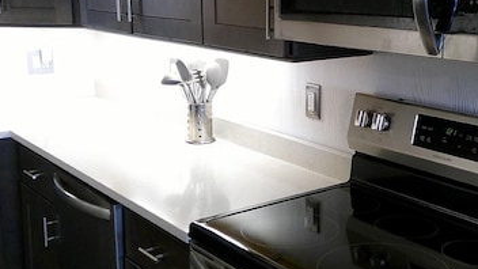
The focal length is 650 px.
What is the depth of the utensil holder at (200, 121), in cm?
252.9
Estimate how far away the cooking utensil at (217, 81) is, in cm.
244.7
